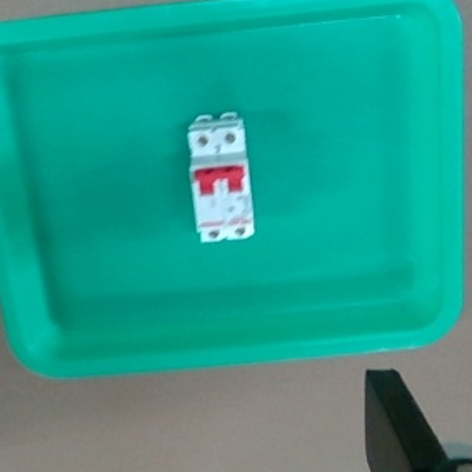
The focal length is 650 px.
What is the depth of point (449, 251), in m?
0.459
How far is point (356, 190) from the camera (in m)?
0.468
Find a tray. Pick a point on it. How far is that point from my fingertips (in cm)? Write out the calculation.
Where the fingertips would meet: at (175, 382), depth ≈ 16.4 cm
Tray: at (341, 77), depth ≈ 44.5 cm
Ahead = object depth − fingertip depth = 44.5 − 16.4 = 28.1 cm
Right of the fingertips ≈ 9.6 cm
Down from the fingertips ≈ -10.8 cm
Straight-line distance = √(ahead² + right² + down²) = √(28.1² + 9.6² + (-10.8)²) = 31.6 cm
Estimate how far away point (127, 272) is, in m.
0.488
